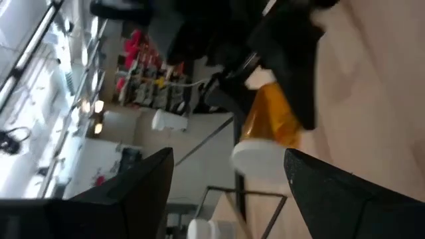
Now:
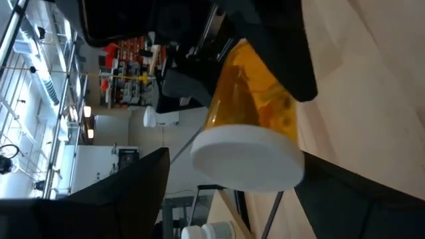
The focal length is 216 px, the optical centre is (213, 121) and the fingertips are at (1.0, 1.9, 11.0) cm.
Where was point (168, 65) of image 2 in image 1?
[211, 82]
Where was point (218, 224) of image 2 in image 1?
[222, 222]
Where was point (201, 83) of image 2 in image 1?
[233, 100]
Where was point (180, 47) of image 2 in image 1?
[224, 70]
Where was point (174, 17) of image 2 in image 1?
[229, 54]
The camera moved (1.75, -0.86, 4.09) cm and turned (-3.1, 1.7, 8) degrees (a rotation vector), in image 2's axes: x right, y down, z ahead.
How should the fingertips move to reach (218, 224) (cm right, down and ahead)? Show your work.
In image 1: (222, 222)
Lens distortion: small
With the camera's turn undone = (222, 222) rotated by (3.1, -1.7, -8) degrees = (228, 206)
Disparity in y = 206 - 224 = -18 px
Pixels from centre = 206 - 121 = 85 px
Depth = (focal length * move down - pixels from centre * move ahead) / disparity = (216 * (-0.86) - 85 * 4.09) / (-18) = (-185.76 - 347.65) / (-18) = -533.41 / (-18) = 29.6 cm
Right of the camera: about 0.6 cm
Down from the camera: about 14.3 cm
From the fingertips = (right, down, depth) - fingertips = (0.6, 14.3, 29.6) - (1.0, 1.9, 11.0) = (-0.4, 12.4, 18.6) cm
Between the fingers? no
